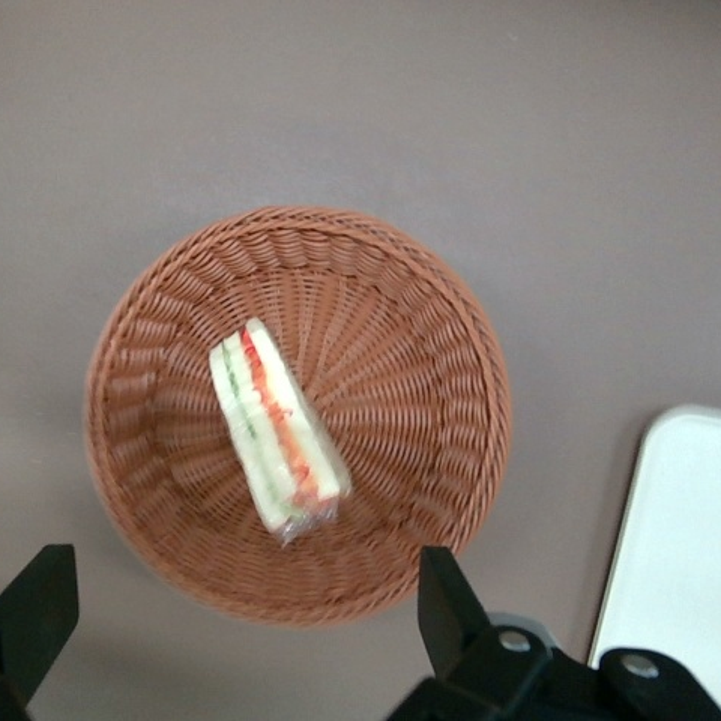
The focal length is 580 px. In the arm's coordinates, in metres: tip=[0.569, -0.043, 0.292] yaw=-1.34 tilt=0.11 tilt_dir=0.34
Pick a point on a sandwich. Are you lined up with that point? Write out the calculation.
Sandwich: pixel (274, 430)
Going straight down, the gripper lands at: (277, 436)
Error right in the image ≈ -0.002 m
Error up in the image ≈ 0.004 m
Image right, in the arm's axes = (cos(yaw), sin(yaw)) = (cos(-1.34), sin(-1.34)) = (0.229, -0.973)
Image up, in the arm's axes = (-sin(yaw), cos(yaw)) = (0.973, 0.229)
Move = error right × image right + error up × image up = -0.002 × (0.229, -0.973) + 0.004 × (0.973, 0.229) = (0.003, 0.003) m
Goal = tip + move = (0.569, -0.043) + (0.003, 0.003) = (0.572, -0.040) m
Distance to move = √(0.003² + 0.003²) = 0.004 m
Lined up (within 0.02 m)? 0.004 < 0.02, so yes
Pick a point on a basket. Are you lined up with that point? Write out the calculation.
Basket: pixel (404, 406)
Going straight down, the gripper lands at: (277, 436)
Error right in the image ≈ 0.092 m
Error up in the image ≈ 0.008 m
Image right, in the arm's axes = (cos(yaw), sin(yaw)) = (cos(-1.34), sin(-1.34)) = (0.229, -0.973)
Image up, in the arm's axes = (-sin(yaw), cos(yaw)) = (0.973, 0.229)
Move = error right × image right + error up × image up = 0.092 × (0.229, -0.973) + 0.008 × (0.973, 0.229) = (0.029, -0.088) m
Goal = tip + move = (0.569, -0.043) + (0.029, -0.088) = (0.598, -0.131) m
Distance to move = √(0.029² + (-0.088)²) = 0.093 m
Lined up (within 0.02 m)? 0.093 ≥ 0.02, so no
